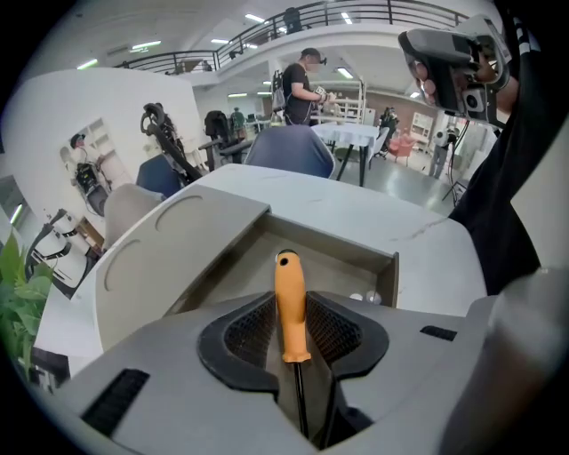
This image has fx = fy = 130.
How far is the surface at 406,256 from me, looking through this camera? Looks like 14.6 cm.
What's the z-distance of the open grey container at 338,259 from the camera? About 15.4 cm from the camera.
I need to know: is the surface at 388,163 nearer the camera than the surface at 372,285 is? nope
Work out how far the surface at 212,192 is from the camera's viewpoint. About 19.5 cm.
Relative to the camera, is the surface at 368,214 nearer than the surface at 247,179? yep
